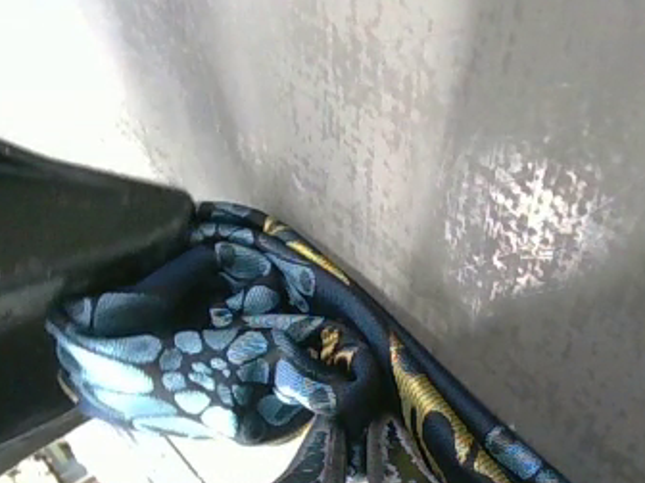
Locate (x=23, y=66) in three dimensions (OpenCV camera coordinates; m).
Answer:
(-0.091, -0.053, 0.245)

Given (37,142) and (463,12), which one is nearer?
(463,12)

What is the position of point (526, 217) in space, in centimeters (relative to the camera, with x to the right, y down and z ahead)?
(2.5, -0.3, 9.1)

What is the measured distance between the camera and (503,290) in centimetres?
10.1

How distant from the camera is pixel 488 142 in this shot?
3.55 inches

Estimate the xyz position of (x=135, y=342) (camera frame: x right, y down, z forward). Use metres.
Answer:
(-0.032, 0.018, 0.131)

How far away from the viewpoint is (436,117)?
0.096m

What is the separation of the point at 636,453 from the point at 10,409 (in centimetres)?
11.2

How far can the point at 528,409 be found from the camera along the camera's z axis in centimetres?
10.9

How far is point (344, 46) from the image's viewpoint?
0.344ft

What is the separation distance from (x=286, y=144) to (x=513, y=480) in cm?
6.7

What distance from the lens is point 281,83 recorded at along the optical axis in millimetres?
123

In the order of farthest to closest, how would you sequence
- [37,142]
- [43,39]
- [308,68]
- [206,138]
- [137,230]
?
[37,142]
[43,39]
[206,138]
[137,230]
[308,68]

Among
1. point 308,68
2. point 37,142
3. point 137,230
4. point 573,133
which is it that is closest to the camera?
point 573,133

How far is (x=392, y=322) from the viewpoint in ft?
0.420

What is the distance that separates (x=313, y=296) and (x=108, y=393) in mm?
40

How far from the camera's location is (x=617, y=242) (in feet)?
0.264

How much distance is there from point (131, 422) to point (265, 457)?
121 millimetres

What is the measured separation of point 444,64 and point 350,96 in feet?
0.071

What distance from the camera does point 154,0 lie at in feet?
0.482

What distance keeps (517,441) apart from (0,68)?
0.745 ft

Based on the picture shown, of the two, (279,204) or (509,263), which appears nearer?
(509,263)

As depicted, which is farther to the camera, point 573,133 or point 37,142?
point 37,142
